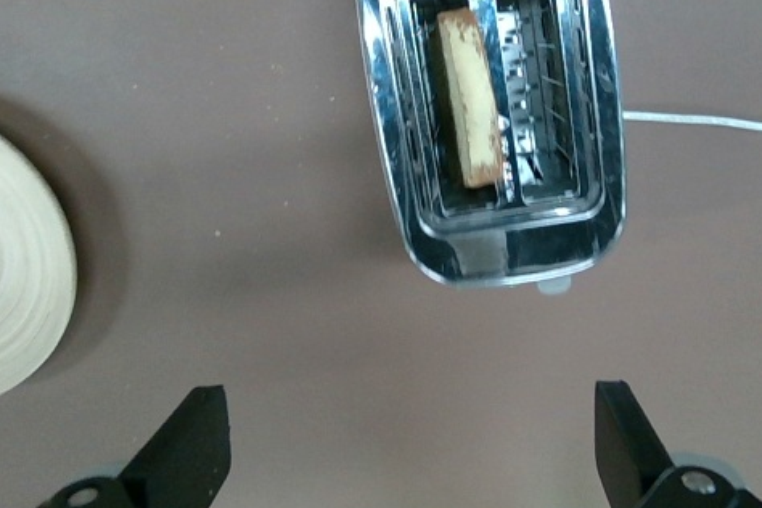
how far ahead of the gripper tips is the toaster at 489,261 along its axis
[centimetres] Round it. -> roughly 24 cm
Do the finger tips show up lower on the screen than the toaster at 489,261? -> yes
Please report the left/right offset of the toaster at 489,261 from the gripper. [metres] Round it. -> 0.04 m to the right
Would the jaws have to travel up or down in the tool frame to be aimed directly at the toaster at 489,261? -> down
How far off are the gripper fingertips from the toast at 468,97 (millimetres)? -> roughly 229 mm
